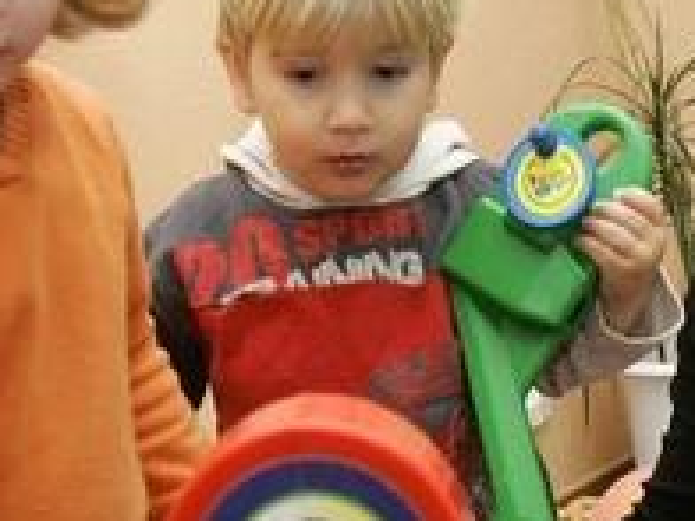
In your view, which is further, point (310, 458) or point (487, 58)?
point (487, 58)

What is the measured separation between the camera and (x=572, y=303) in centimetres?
117

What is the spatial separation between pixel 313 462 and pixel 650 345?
2.05 ft

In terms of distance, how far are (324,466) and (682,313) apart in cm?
74

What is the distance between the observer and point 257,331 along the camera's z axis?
1.23 m

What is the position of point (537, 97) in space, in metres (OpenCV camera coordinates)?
(0.25, -0.21, 2.61)

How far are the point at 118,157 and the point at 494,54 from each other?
1502 millimetres

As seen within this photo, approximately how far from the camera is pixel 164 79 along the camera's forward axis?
1.94m

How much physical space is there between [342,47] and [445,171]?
4.8 inches

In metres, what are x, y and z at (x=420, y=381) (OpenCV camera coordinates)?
(0.05, 0.07, 1.22)

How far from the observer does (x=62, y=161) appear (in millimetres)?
990

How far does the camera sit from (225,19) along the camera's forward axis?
1.22m

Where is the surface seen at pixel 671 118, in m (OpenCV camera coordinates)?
(0.43, -0.19, 2.65)

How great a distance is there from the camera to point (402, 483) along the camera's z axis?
62 centimetres

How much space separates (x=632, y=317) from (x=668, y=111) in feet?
4.89

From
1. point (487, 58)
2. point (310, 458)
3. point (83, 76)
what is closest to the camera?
point (310, 458)

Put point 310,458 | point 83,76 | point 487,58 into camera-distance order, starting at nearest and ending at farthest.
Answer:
point 310,458, point 83,76, point 487,58

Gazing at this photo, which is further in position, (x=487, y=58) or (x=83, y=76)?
(x=487, y=58)

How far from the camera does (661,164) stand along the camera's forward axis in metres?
2.49

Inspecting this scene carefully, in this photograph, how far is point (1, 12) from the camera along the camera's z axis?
2.92 ft

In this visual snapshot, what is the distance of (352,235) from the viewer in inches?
48.6

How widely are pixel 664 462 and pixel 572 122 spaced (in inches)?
14.5
